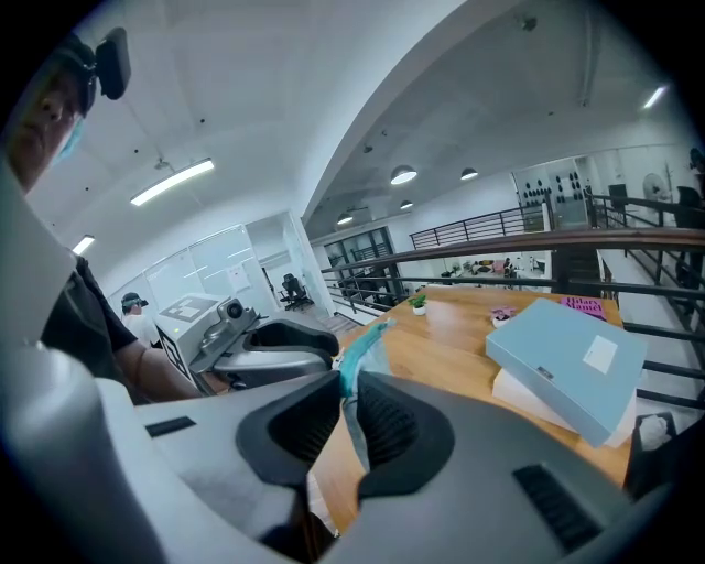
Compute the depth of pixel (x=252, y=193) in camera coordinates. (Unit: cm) 254.2 centimetres.
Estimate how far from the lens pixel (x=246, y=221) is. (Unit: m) 2.559 metres.
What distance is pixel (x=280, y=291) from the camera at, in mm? 5075 millimetres.
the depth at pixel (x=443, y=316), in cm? 66.9 centimetres.
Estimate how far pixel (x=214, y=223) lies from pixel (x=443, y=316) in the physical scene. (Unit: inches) 138.2 inches.
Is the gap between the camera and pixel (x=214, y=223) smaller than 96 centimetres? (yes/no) No.
